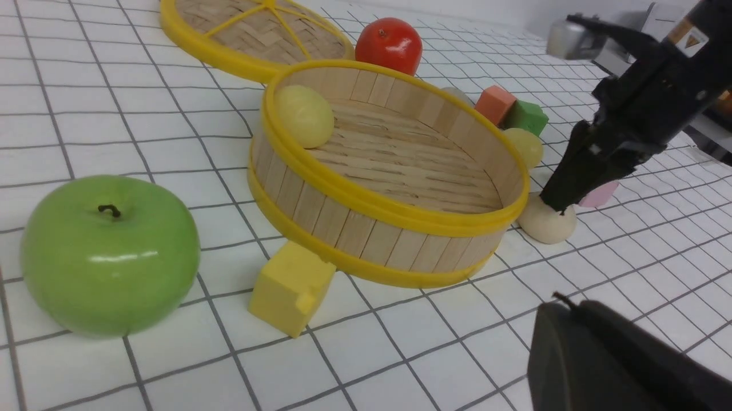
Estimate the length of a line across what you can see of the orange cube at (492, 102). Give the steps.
Actual size ≈ 3.9 cm
Edge pixels: (480, 94), (508, 112)
Size in the image = √((508 − 480)² + (112 − 94)²) = 33 px
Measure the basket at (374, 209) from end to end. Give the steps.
Actual size ≈ 18.3 cm
Edge pixels: (262, 119), (503, 232)
Size in the image = √((503 − 262)² + (232 − 119)²) = 266 px
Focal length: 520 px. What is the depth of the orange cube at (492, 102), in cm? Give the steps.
Distance = focal length × actual size ÷ size in the image = 520 × 3.9 ÷ 33 = 61.5 cm
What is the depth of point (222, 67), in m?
0.506
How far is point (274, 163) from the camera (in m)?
0.349
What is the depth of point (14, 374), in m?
0.233
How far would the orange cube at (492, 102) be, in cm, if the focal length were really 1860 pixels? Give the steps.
Distance = focal length × actual size ÷ size in the image = 1860 × 3.9 ÷ 33 = 219.8 cm
